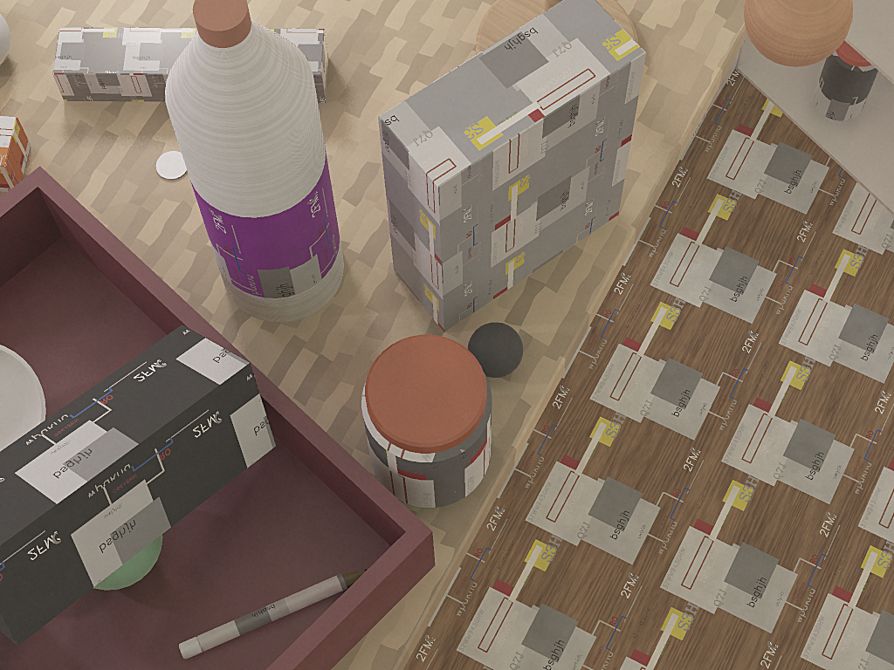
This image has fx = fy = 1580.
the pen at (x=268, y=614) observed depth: 1024 millimetres
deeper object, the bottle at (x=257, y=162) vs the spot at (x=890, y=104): the spot at (x=890, y=104)
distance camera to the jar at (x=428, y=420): 969 millimetres
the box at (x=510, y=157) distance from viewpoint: 963 millimetres
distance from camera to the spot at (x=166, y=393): 963 millimetres
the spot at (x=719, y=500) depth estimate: 2054 millimetres
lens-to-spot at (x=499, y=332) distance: 1078 millimetres
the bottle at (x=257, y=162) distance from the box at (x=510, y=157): 154 millimetres
